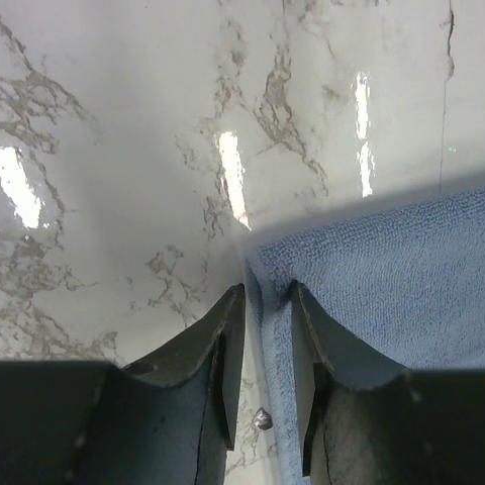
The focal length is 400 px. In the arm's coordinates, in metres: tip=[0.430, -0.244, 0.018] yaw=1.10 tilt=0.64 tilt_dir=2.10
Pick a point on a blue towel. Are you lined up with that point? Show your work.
Blue towel: at (463, 280)
Spot straight below the gripper: (265, 292)
Offset right in the image ≈ 0.099 m
Offset up in the image ≈ -0.012 m (measured in the arm's xy plane; from this camera angle, the point appears above the landing spot)
Image right, in the arm's axes = (cos(yaw), sin(yaw)) = (cos(1.10), sin(1.10)) = (0.454, 0.891)
Image up, in the arm's axes = (-sin(yaw), cos(yaw)) = (-0.891, 0.454)
Move = offset right * image right + offset up * image up = 0.099 * (0.454, 0.891) + (-0.012) * (-0.891, 0.454) = (0.056, 0.083) m
Goal = tip + move = (0.430, -0.244) + (0.056, 0.083) = (0.486, -0.161) m
Distance to move = sqrt(0.056^2 + 0.083^2) = 0.100 m
Lined up (within 0.02 m)? 0.100 >= 0.02, so no
